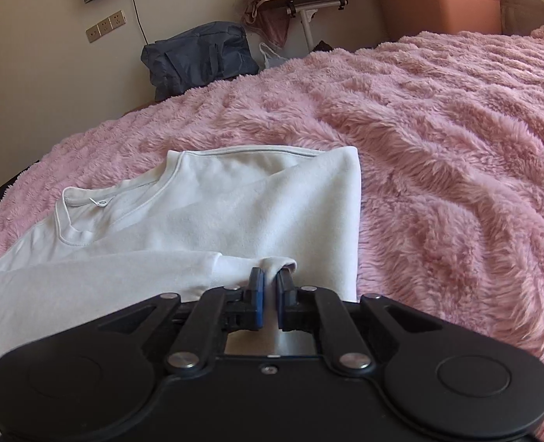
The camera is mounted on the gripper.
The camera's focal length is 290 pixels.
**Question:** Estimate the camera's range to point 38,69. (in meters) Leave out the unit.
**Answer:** 1.186

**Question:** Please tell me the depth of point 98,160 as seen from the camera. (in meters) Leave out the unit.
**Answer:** 0.430

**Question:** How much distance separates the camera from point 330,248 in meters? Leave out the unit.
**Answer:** 0.162

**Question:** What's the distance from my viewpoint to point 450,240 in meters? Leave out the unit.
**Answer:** 0.139

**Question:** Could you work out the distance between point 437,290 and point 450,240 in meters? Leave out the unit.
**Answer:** 0.032

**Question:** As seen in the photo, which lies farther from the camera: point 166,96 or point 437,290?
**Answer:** point 166,96

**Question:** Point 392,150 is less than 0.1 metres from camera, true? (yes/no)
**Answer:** No.

